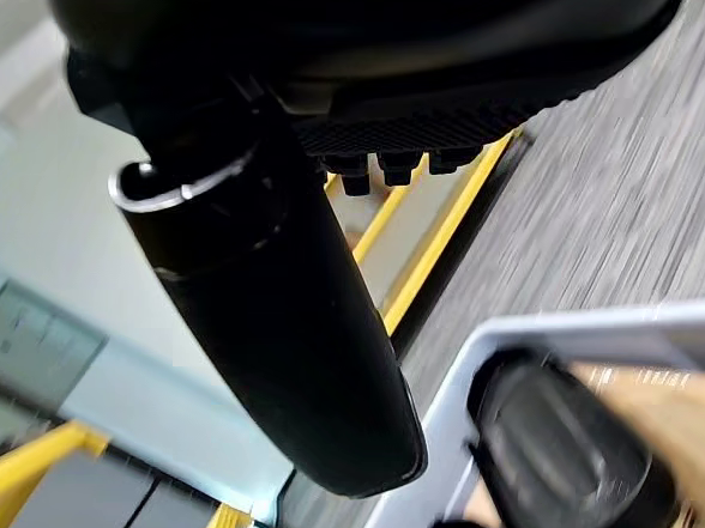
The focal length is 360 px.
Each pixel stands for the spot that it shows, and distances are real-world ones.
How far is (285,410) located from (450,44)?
0.07 metres

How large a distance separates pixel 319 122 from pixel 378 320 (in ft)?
0.14

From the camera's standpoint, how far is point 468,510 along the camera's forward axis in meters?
0.43

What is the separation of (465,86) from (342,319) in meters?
0.04

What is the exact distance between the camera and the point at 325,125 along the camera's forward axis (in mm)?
63

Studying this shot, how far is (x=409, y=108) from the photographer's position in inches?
2.28

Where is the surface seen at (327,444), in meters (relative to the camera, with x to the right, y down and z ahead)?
(-0.006, 0.043, 0.084)

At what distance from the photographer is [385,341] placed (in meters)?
0.08

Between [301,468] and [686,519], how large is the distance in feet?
1.01

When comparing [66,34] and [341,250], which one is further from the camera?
[341,250]

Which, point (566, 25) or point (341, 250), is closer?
point (566, 25)

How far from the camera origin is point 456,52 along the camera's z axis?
0.158 feet

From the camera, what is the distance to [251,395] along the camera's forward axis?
7.3 centimetres

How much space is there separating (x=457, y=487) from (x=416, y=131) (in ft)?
1.73

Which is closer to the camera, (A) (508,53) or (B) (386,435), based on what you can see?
(A) (508,53)

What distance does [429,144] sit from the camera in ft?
0.23

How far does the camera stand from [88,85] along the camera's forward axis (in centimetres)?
5.0

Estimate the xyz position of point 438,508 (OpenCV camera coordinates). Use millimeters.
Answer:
(111, 319, 454)

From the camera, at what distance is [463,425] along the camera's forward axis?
0.49 m

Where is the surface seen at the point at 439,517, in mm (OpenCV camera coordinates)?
(112, 328, 449)

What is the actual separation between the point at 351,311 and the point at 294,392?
0.067 feet
